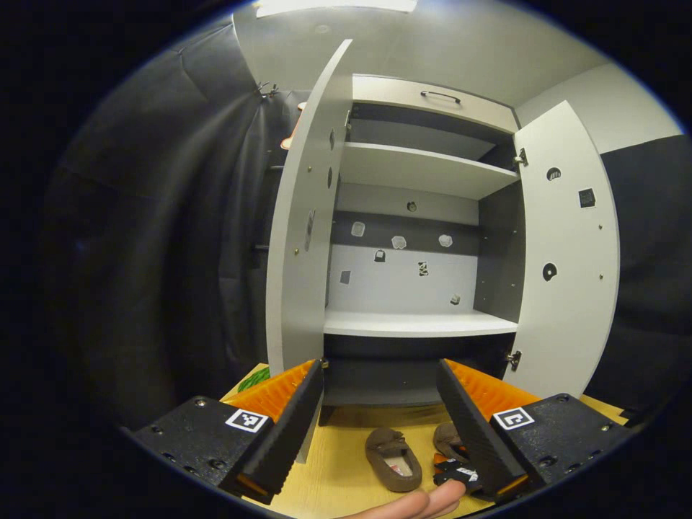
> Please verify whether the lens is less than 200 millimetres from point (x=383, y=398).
Nope
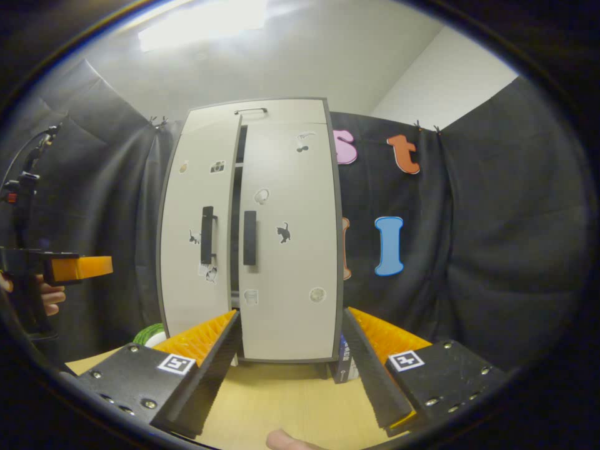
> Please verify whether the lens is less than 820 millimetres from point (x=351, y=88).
Nope
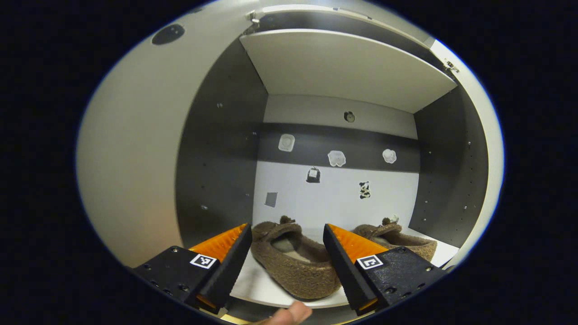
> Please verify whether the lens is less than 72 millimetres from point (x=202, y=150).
Nope
